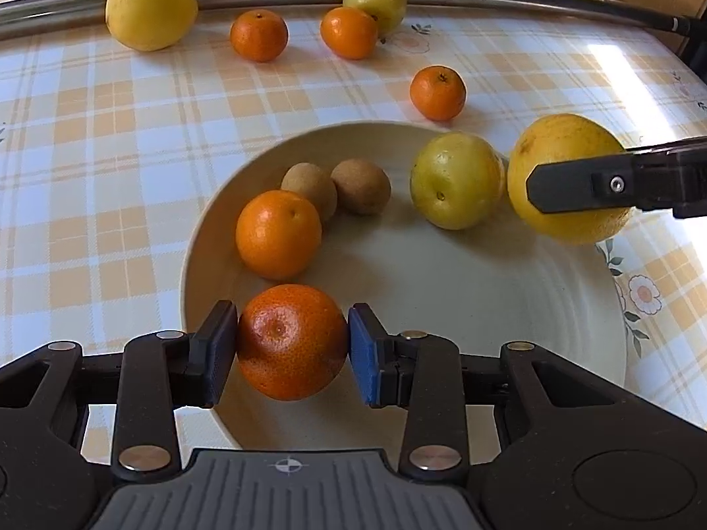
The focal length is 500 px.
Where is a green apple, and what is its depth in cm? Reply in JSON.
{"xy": [457, 176], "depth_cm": 21.4}
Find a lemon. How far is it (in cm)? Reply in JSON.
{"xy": [150, 10], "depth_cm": 28.7}
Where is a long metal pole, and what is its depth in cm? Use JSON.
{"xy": [47, 13], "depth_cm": 31.4}
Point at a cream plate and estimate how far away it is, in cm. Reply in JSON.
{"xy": [494, 284], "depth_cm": 21.8}
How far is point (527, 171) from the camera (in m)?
0.180
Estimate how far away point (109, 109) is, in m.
0.278
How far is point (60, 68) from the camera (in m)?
0.300
